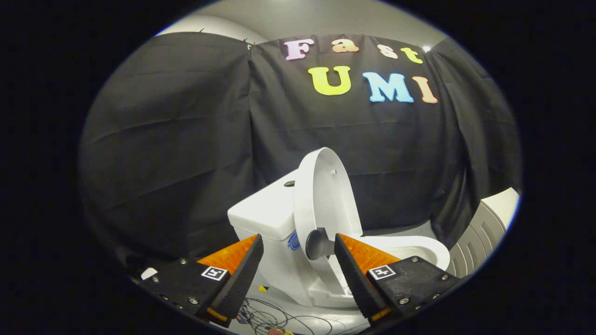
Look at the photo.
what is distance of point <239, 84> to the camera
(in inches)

35

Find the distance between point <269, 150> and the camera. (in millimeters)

1042

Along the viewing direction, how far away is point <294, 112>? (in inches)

40

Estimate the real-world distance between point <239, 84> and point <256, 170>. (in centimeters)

79

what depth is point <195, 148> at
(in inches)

27

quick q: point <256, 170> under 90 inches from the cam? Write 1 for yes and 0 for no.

1

